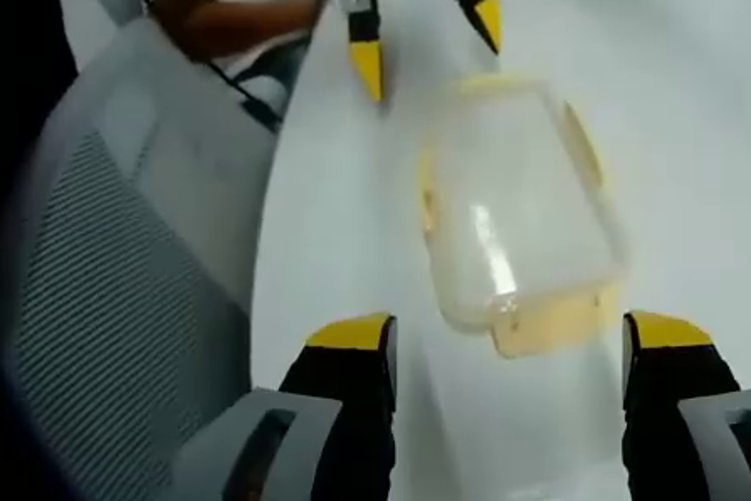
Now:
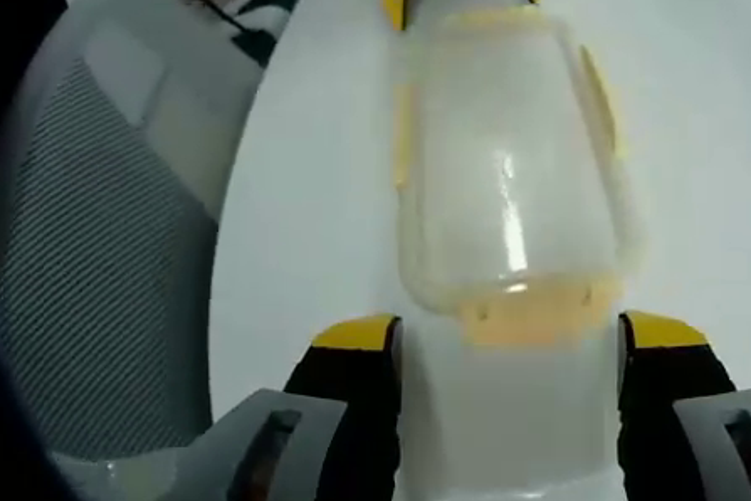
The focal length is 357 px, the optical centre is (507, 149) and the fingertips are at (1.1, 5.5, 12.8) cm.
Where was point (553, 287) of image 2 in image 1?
[566, 298]
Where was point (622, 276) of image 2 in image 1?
[620, 284]
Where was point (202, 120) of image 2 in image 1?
[216, 184]
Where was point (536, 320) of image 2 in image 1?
[557, 327]
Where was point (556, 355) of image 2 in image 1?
[577, 355]
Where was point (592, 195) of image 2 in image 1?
[585, 223]
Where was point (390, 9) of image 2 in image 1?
[367, 81]
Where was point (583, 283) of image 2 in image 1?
[591, 293]
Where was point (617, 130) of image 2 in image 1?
[602, 168]
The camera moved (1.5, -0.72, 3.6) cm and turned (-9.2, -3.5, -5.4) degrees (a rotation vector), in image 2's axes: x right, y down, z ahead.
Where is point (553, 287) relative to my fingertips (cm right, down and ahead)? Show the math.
Same point in image 1: (566, 298)
Lens distortion: too large to triangulate
Depth ≈ 14.8 cm
Right of the camera ≈ 2.0 cm
Down from the camera ≈ 6.1 cm
Offset = (right, down, depth) - fingertips = (2.0, 6.1, 14.8) - (1.1, 5.5, 12.8) = (0.9, 0.6, 2.0) cm
Between the fingers? no
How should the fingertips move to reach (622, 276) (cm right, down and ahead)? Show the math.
Same point in image 1: (620, 284)
Lens distortion: too large to triangulate
Depth ≈ 15.0 cm
Right of the camera ≈ 5.3 cm
Down from the camera ≈ 5.8 cm
Offset = (right, down, depth) - fingertips = (5.3, 5.8, 15.0) - (1.1, 5.5, 12.8) = (4.2, 0.3, 2.2) cm
Between the fingers? no
